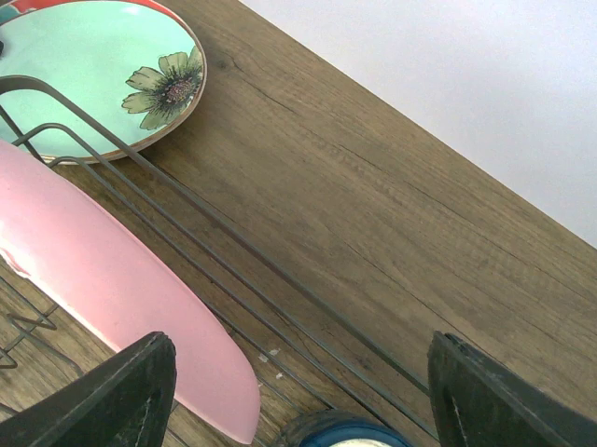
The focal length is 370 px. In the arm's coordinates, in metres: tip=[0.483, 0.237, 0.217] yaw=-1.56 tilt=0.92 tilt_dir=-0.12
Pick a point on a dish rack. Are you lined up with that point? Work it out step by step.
Dish rack: pixel (25, 325)
Where the gripper would land if it went straight down: (257, 389)
Offset right in the picture ~ -0.171 m
Offset up in the picture ~ 0.040 m
Picture right, in the arm's axes = (cos(yaw), sin(yaw)) = (cos(-1.56), sin(-1.56)) = (0.011, -1.000)
Picture up, in the arm's axes = (-sin(yaw), cos(yaw)) = (1.000, 0.011)
Move = offset right * picture right + offset up * picture up = -0.171 * (0.011, -1.000) + 0.040 * (1.000, 0.011) = (0.038, 0.171) m
New position = tip + move = (0.483, 0.237) + (0.038, 0.171) = (0.521, 0.408) m
Distance to move = sqrt(0.038**2 + 0.171**2) = 0.175 m
Lined up (within 0.02 m)? 0.175 >= 0.02, so no
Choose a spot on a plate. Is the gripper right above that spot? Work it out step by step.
Plate: pixel (125, 60)
Where the gripper would land if it went straight down: (257, 389)
Offset right in the picture ~ -0.149 m
Offset up in the picture ~ 0.298 m
Picture right, in the arm's axes = (cos(yaw), sin(yaw)) = (cos(-1.56), sin(-1.56)) = (0.011, -1.000)
Picture up, in the arm's axes = (-sin(yaw), cos(yaw)) = (1.000, 0.011)
Move = offset right * picture right + offset up * picture up = -0.149 * (0.011, -1.000) + 0.298 * (1.000, 0.011) = (0.296, 0.152) m
New position = tip + move = (0.483, 0.237) + (0.296, 0.152) = (0.779, 0.389) m
Distance to move = sqrt(0.296**2 + 0.152**2) = 0.333 m
Lined up (within 0.02 m)? 0.333 >= 0.02, so no
